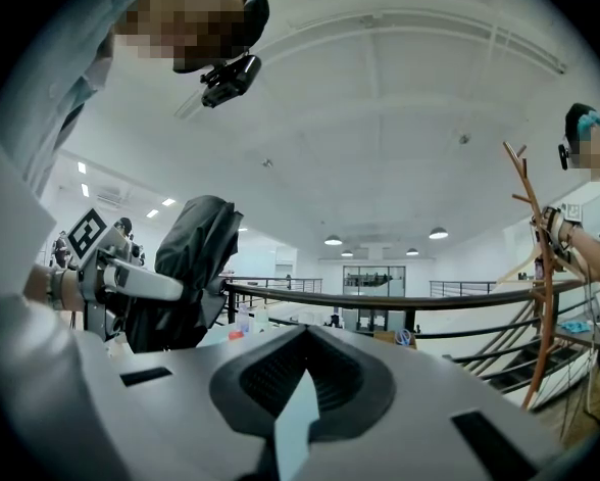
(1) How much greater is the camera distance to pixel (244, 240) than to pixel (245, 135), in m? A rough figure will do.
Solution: 3.6
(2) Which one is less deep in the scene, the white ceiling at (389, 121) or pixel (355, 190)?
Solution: white ceiling at (389, 121)
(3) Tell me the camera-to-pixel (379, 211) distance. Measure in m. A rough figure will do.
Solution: 4.7
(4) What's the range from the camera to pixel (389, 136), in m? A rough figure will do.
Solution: 2.3
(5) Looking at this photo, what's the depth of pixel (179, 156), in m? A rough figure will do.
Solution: 2.2
